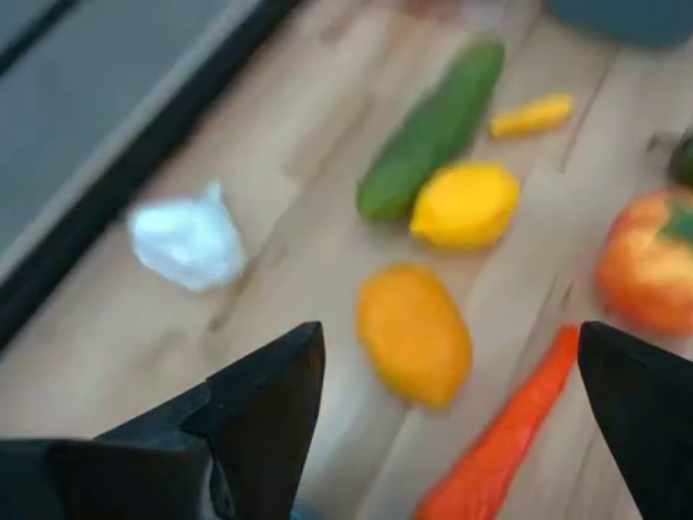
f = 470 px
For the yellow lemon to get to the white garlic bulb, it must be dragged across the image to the left.
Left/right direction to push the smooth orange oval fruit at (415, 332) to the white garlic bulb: left.
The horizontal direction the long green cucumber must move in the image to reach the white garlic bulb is left.
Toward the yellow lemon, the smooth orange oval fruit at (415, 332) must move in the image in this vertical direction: up.
